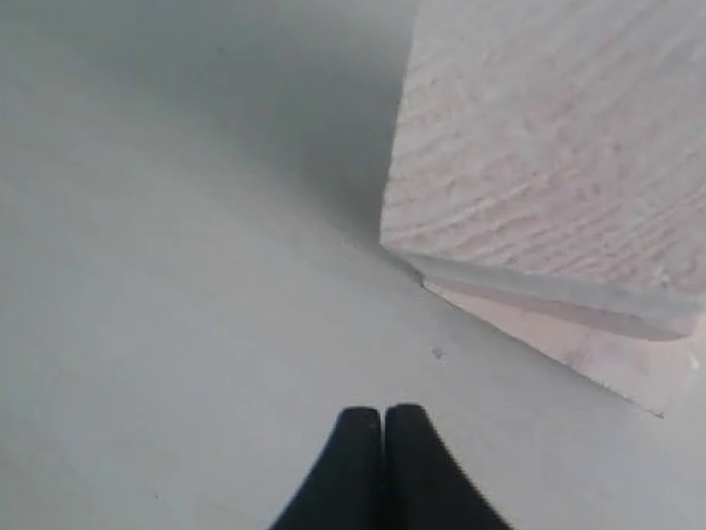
the spot at (647, 450) ↔ the spot at (129, 463) distance (m) ... 0.22
the spot at (303, 142) ↔ the spot at (638, 494) distance (m) ... 0.20
the spot at (572, 354) ↔ the spot at (606, 505) distance (m) ... 0.10
sensor-to-spot at (130, 161) distance (m) ... 0.35
more distant of the spot at (572, 354) / the spot at (129, 463) ... spot at (129, 463)
greater camera distance (the spot at (303, 142), the spot at (647, 450)) ... spot at (303, 142)
measured depth of the spot at (606, 505) (m) ... 0.28
